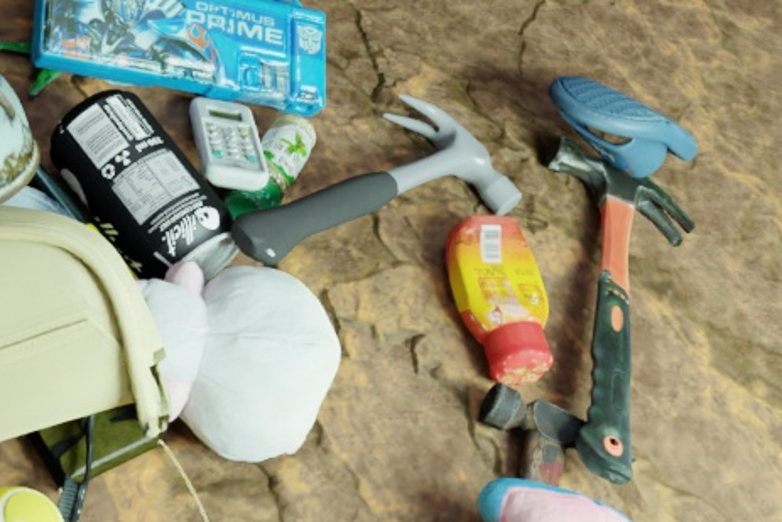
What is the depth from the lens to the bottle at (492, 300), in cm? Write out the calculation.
Opposite edges: (473, 215), (530, 383)
Real size across the line of sight: about 13.8 cm
Size in the image = sqrt((530 - 473)^2 + (383 - 215)^2) = 177 px
Focal length: about 1550 px
Distance = focal length * real size / size in the image = 1550 * 13.8 / 177 = 120.8 cm
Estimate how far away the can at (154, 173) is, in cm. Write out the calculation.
Opposite edges: (71, 108), (212, 276)
Real size across the line of sight: about 15.9 cm
Size in the image = sqrt((212 - 71)^2 + (276 - 108)^2) = 219 px
Distance = focal length * real size / size in the image = 1550 * 15.9 / 219 = 112.5 cm
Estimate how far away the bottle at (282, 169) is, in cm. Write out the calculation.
Opposite edges: (296, 117), (233, 218)
Real size across the line of sight: about 9.2 cm
Size in the image = sqrt((296 - 233)^2 + (218 - 117)^2) = 119 px
Distance = focal length * real size / size in the image = 1550 * 9.2 / 119 = 119.8 cm
